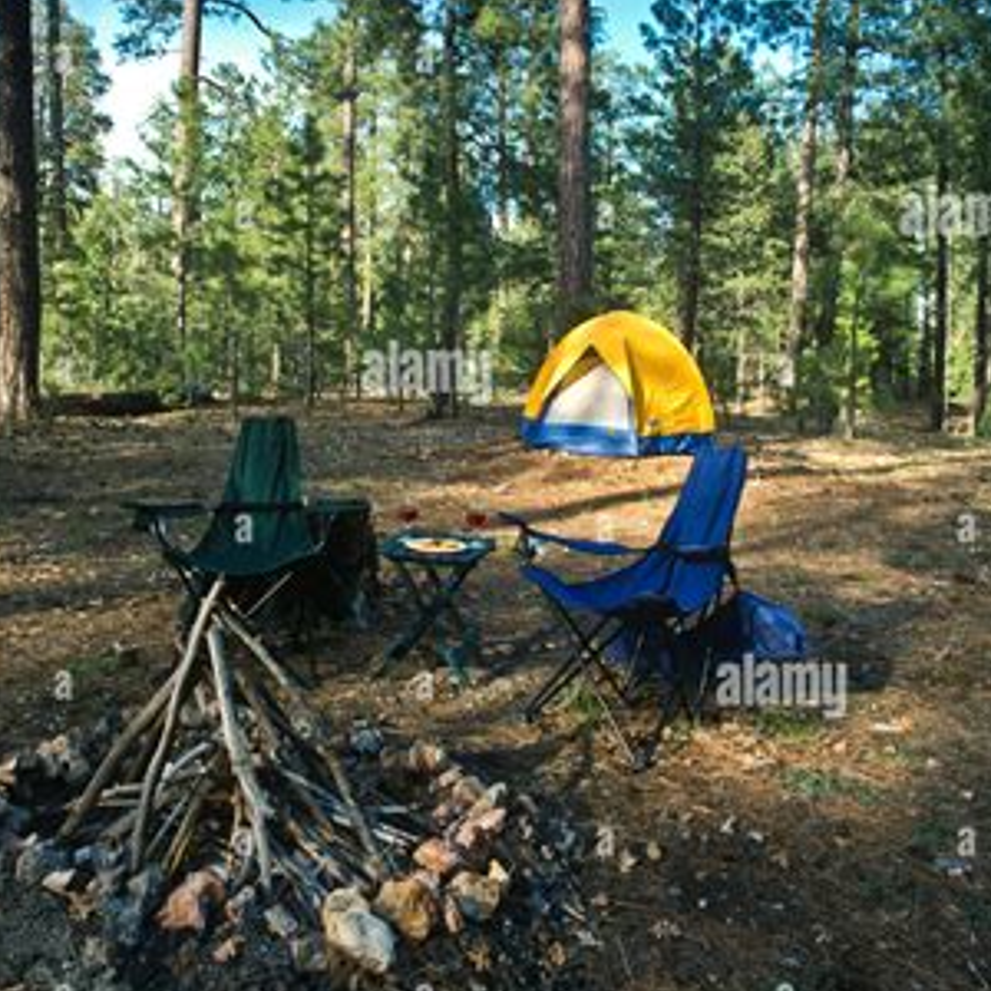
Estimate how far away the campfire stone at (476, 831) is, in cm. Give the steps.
Opposite edges: (458, 852), (505, 808)
True size ≈ 20.1 cm
Size in the image = √((505 - 458)² + (852 - 808)²) = 64 px
Focal length ≈ 920 px
Depth = focal length × true size / size in the image = 920 × 20.1 / 64 = 288.9 cm
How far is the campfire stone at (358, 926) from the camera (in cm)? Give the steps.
Opposite edges: (325, 899), (392, 966)
True size ≈ 24.6 cm
Size in the image = √((392 - 325)² + (966 - 899)²) = 95 px
Depth = focal length × true size / size in the image = 920 × 24.6 / 95 = 238.2 cm
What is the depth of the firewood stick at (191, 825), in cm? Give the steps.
Opposite edges: (209, 762), (168, 877)
True size ≈ 36.4 cm
Size in the image = √((209 - 168)² + (877 - 762)²) = 122 px
Depth = focal length × true size / size in the image = 920 × 36.4 / 122 = 274.5 cm
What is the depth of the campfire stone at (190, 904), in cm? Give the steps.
Opposite edges: (212, 869), (170, 931)
True size ≈ 20.4 cm
Size in the image = √((212 - 170)² + (931 - 869)²) = 75 px
Depth = focal length × true size / size in the image = 920 × 20.4 / 75 = 250.2 cm
